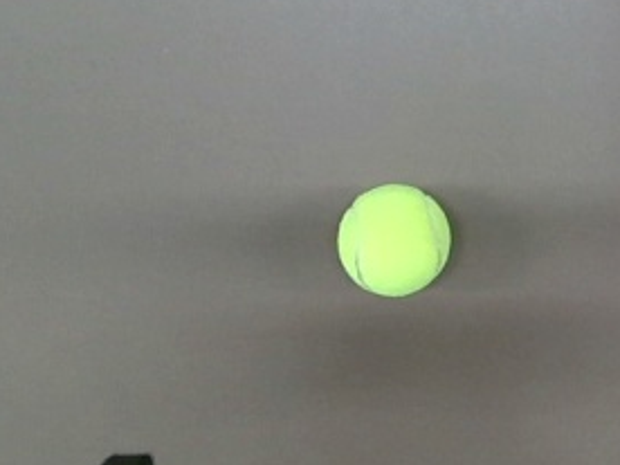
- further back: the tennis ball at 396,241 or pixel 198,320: Pixel 198,320.
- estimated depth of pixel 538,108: 501 mm.
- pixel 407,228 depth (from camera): 478 mm.
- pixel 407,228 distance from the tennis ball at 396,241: 10 mm.
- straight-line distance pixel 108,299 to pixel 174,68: 149 mm.
